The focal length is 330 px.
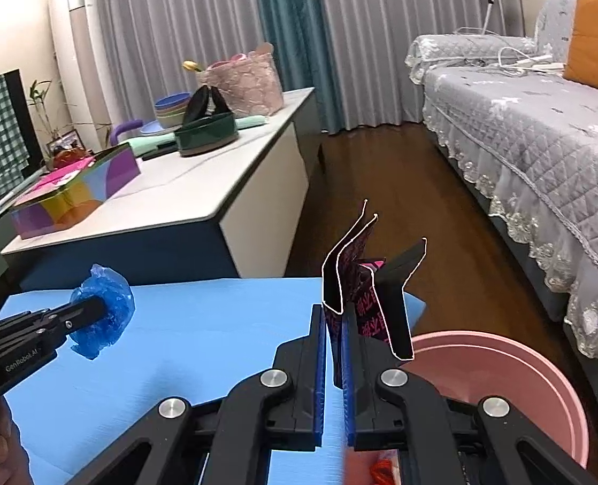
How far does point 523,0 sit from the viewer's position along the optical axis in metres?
1.300

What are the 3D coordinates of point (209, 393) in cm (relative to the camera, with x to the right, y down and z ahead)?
(-8.7, 14.3, 28.0)

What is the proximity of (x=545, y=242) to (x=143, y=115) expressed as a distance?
2539 millimetres

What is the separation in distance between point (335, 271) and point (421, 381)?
61mm

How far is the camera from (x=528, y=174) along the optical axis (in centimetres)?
52.6

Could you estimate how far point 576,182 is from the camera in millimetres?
364

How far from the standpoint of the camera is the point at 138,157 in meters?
0.805

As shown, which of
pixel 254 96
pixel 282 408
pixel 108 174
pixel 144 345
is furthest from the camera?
pixel 254 96

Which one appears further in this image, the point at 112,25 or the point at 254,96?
the point at 112,25

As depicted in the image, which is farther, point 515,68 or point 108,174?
point 515,68

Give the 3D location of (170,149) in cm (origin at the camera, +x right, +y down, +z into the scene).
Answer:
(-32.5, -22.8, 75.6)

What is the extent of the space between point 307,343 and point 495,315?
2.270 feet

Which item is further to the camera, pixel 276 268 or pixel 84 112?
pixel 84 112

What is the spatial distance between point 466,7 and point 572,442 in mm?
2283

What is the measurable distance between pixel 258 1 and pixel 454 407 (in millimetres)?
2259

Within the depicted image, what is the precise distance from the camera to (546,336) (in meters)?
0.524

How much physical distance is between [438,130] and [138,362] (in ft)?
4.330

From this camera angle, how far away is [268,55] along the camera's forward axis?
839mm

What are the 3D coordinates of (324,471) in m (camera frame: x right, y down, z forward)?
(0.015, 0.168, 0.198)

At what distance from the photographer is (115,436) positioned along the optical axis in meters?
0.247

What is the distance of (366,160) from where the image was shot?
157.5 cm

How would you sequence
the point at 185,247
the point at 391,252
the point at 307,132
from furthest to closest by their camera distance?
1. the point at 307,132
2. the point at 391,252
3. the point at 185,247

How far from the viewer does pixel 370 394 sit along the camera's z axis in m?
0.076
